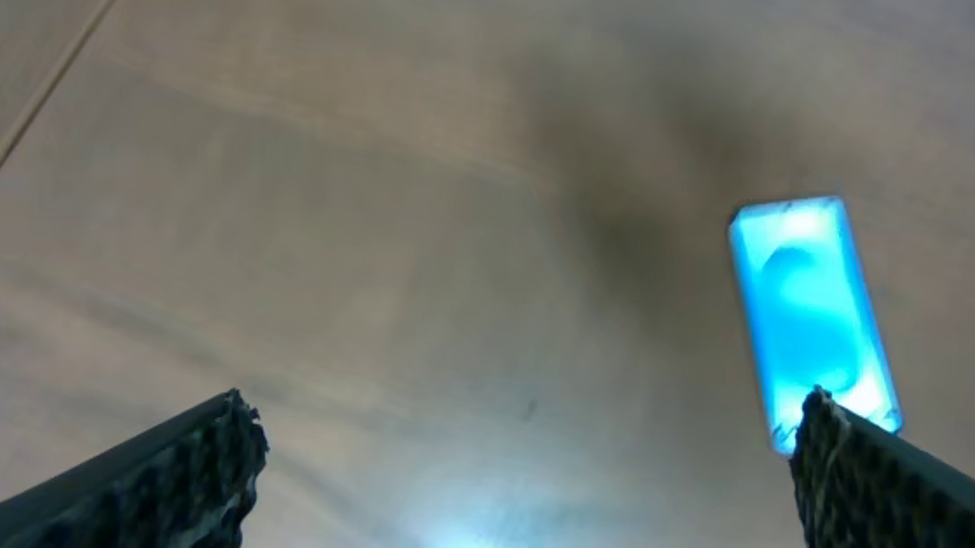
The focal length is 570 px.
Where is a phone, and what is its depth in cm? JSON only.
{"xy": [804, 295], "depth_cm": 37.0}
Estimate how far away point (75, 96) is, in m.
0.48
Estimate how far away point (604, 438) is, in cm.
36.2
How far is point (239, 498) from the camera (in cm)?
8.8
